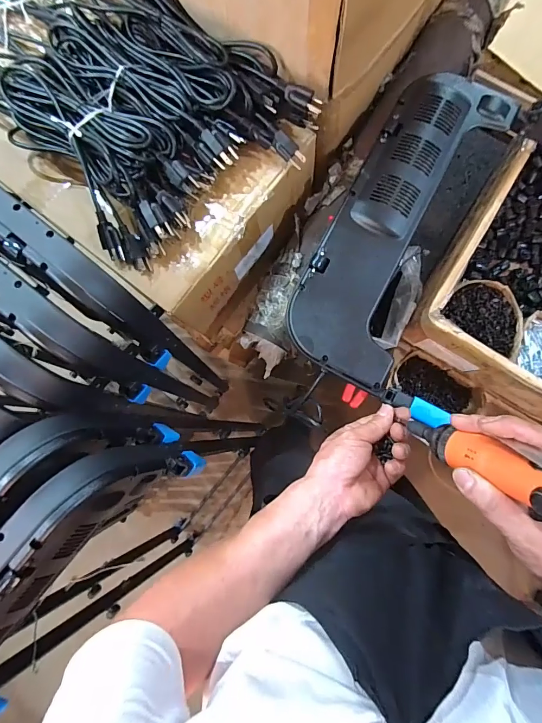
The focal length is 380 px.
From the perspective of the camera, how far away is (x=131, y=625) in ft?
0.955

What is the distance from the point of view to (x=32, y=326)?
408mm

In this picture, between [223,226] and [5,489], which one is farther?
[223,226]

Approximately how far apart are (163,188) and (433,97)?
16.53 inches

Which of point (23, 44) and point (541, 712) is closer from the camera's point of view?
point (541, 712)

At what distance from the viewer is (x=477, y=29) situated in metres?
0.608

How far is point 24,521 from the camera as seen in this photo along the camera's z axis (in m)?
0.398

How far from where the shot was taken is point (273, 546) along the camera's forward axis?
1.298 ft

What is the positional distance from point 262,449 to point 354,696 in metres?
0.846

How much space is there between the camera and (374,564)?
38.5 cm

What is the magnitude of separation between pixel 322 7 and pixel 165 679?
0.629m

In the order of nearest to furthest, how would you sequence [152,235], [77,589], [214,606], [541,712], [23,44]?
[541,712]
[214,606]
[152,235]
[23,44]
[77,589]

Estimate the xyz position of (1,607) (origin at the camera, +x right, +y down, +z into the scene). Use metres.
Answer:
(-0.274, 0.250, 0.406)

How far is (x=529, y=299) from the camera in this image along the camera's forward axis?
70.5 centimetres

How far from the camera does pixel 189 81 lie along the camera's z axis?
49.3cm

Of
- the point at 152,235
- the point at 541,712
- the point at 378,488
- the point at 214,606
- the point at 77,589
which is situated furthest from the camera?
the point at 77,589

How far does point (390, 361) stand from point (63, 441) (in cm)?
41.9

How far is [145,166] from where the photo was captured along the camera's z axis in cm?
49.3

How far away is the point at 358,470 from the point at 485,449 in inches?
5.42

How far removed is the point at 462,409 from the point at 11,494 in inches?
28.68

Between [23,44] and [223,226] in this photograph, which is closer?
[223,226]

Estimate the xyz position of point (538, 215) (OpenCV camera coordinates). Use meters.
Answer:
(0.540, -0.295, 0.728)

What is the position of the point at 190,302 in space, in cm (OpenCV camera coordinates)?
(-11.8, -8.9, 55.5)
